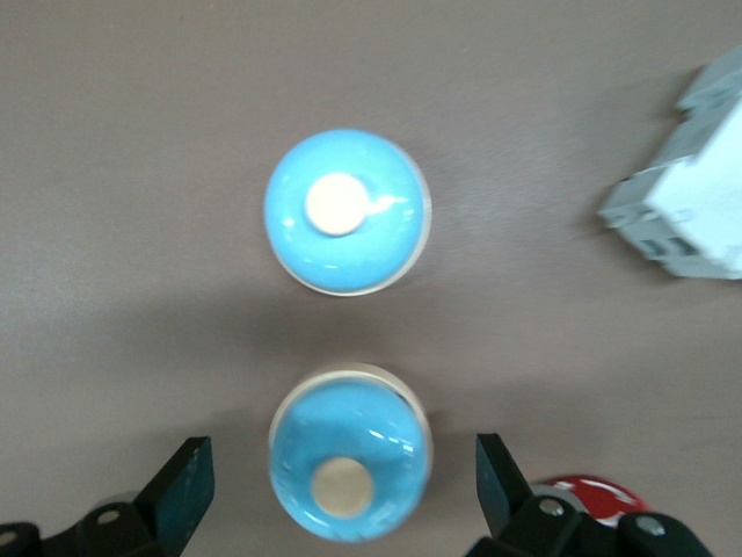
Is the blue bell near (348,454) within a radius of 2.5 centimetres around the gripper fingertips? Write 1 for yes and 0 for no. 1
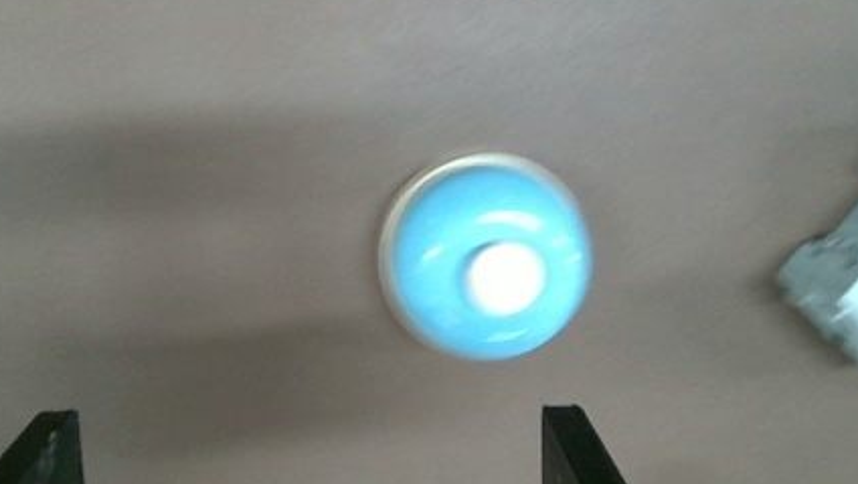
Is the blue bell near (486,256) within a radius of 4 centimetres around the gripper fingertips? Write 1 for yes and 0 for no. 0
